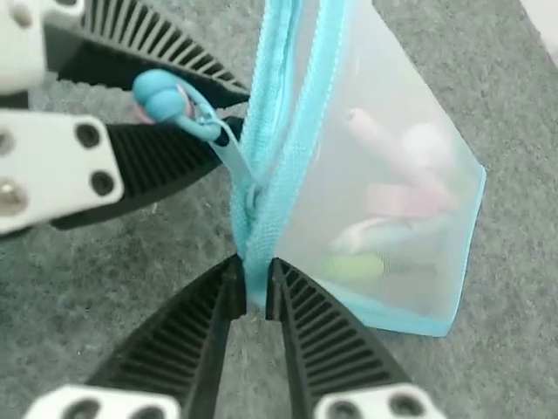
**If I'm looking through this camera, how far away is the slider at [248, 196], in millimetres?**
129 millimetres.

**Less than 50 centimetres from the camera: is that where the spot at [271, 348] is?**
Yes.

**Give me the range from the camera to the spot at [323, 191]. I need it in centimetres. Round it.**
24 centimetres.

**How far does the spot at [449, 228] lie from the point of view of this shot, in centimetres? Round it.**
27 centimetres.

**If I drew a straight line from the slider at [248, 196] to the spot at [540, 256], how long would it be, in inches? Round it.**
11 inches.

